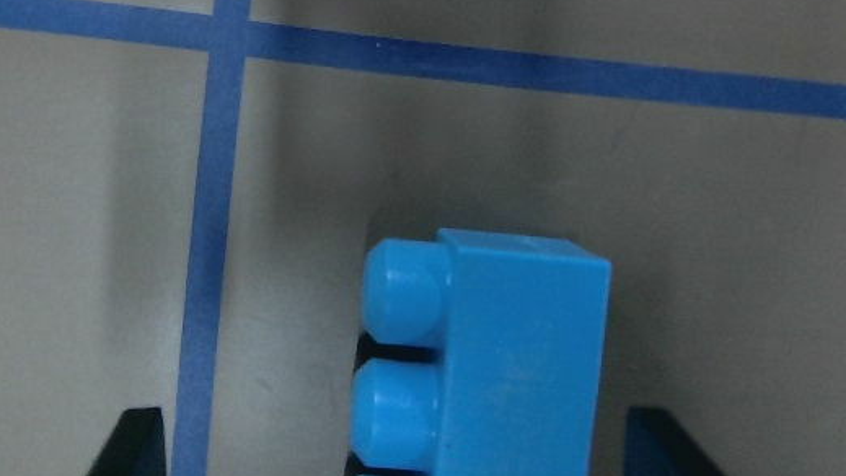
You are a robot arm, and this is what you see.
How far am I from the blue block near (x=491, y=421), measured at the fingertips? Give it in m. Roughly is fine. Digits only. 0.03
